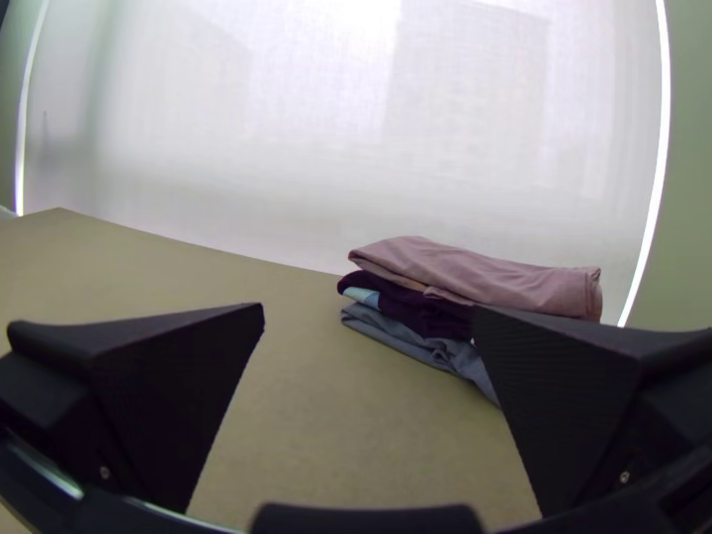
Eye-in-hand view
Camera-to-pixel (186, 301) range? 40.5 centimeters
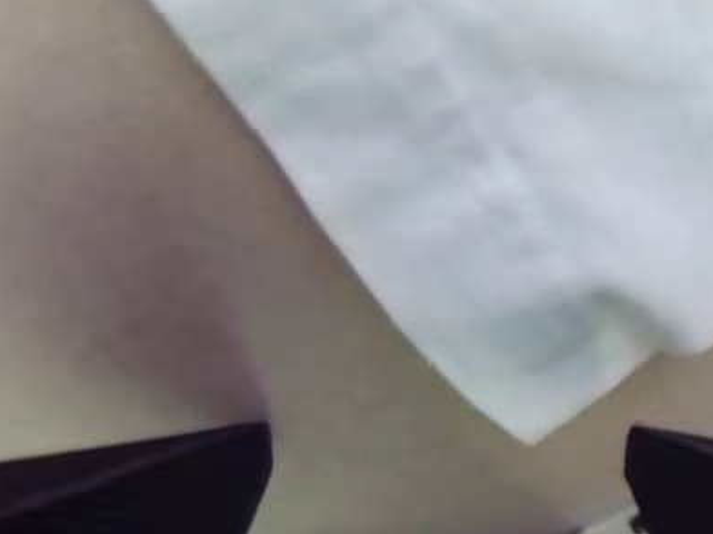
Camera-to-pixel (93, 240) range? 9.8 centimeters
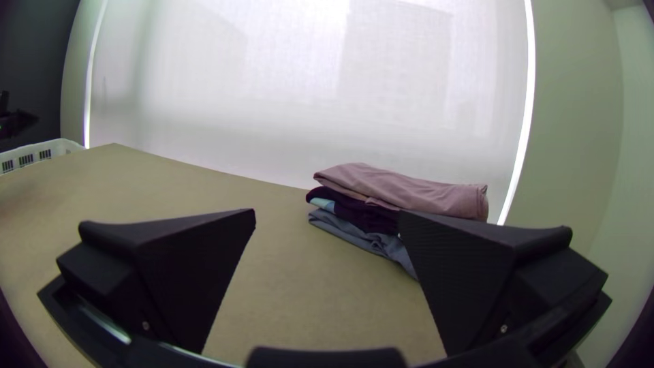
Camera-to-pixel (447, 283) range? 6.3 centimeters
